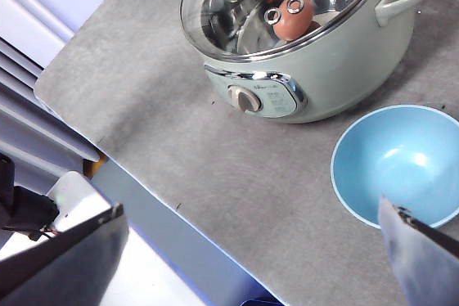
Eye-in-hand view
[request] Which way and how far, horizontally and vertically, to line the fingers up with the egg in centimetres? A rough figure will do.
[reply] right by 4, up by 5
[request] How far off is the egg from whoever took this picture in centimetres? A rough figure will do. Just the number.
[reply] 42
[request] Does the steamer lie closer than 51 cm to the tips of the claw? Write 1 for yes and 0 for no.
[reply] 1
